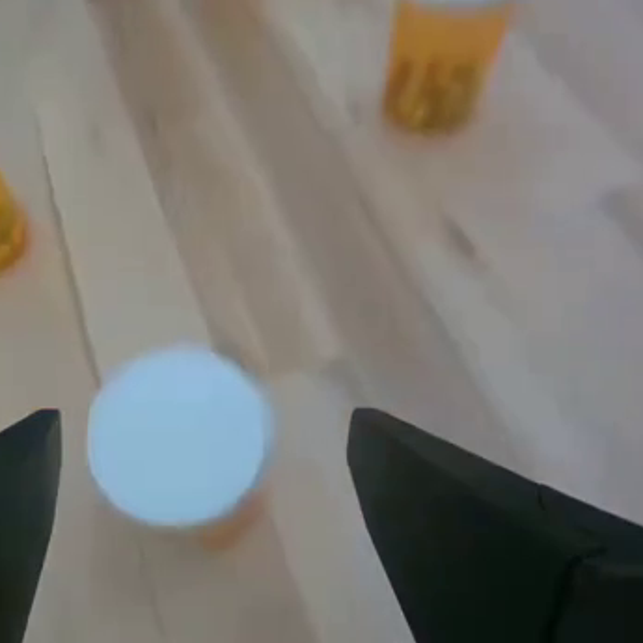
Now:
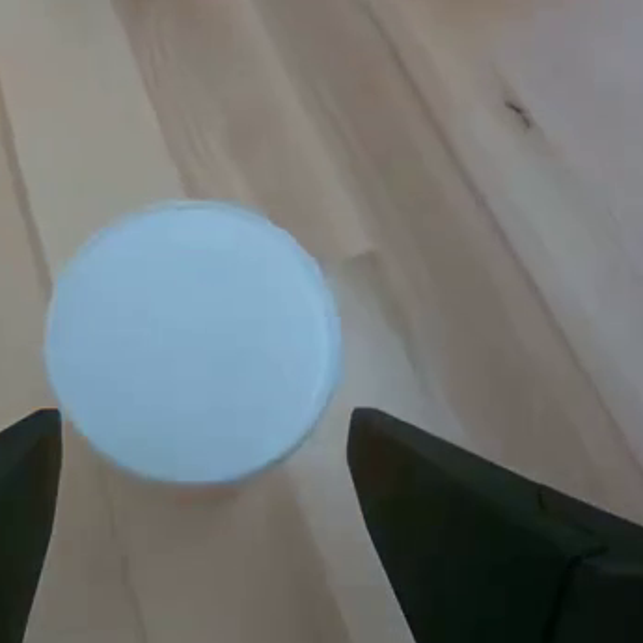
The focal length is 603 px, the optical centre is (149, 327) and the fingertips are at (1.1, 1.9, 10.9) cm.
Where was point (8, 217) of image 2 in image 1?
[70, 335]
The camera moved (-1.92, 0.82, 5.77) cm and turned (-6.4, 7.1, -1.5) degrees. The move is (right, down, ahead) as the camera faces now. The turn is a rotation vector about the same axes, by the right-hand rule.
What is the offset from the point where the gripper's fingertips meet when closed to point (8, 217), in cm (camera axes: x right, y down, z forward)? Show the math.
In image 1: (70, 335)
Lens distortion: small
With the camera's turn undone = (70, 335) rotated by (6.4, -7.1, 1.5) degrees = (-8, 264)
Shift in y = 264 - 217 = 47 px
Pixels from centre = 264 - 327 = -63 px
Depth = (focal length · move down - pixels from centre · move ahead) / shift = (603 · 0.82 - (-63) · 5.77) / 47 = (494.46 - (-363.51)) / 47 = 857.97 / 47 = 18.3 cm
Right of the camera = (x - centre x) · depth / focal length = (8 - 149) · 18.3 / 603 = -4.3 cm
Down from the camera = (y - centre y) · depth / focal length = (217 - 327) · 18.3 / 603 = -3.3 cm
Offset = (right, down, depth) - fingertips = (-4.3, -3.3, 18.3) - (1.1, 1.9, 10.9) = (-5.4, -5.2, 7.4) cm
Between the fingers? no
